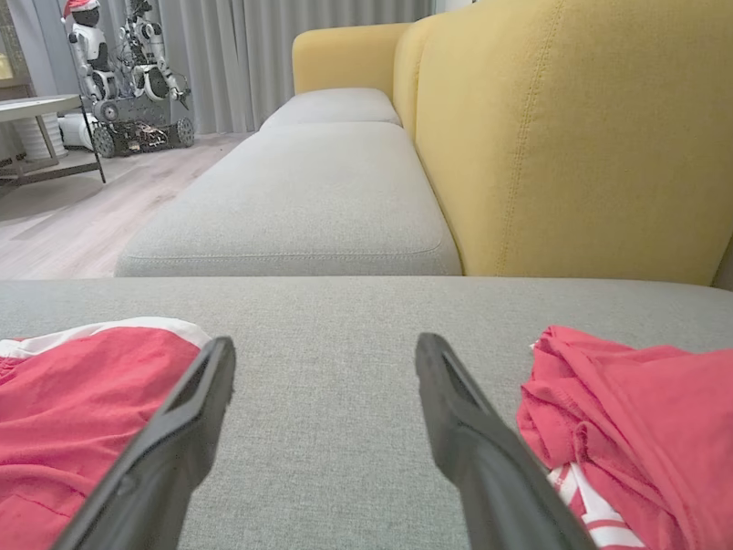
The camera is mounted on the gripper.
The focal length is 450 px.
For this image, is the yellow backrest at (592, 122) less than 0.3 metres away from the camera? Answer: No
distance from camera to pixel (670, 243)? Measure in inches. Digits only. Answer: 23.3
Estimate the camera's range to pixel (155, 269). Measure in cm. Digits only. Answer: 66.7
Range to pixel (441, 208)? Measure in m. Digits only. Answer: 0.917
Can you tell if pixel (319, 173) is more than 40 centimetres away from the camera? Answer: Yes
